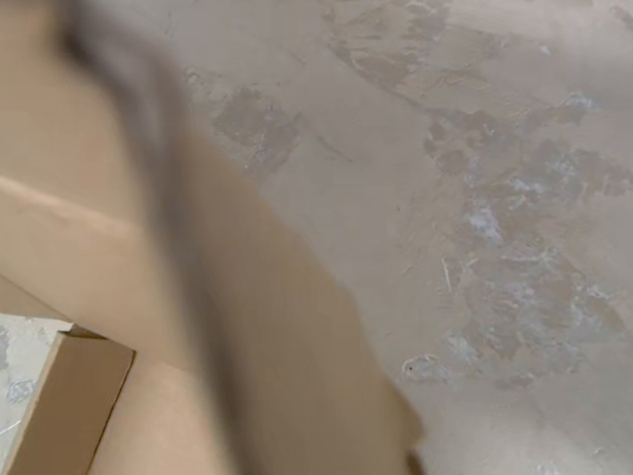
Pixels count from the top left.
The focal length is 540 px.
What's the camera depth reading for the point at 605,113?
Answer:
32.4 cm.
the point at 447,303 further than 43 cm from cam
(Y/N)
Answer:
N.
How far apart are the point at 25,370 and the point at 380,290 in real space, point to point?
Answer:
22.7 cm.
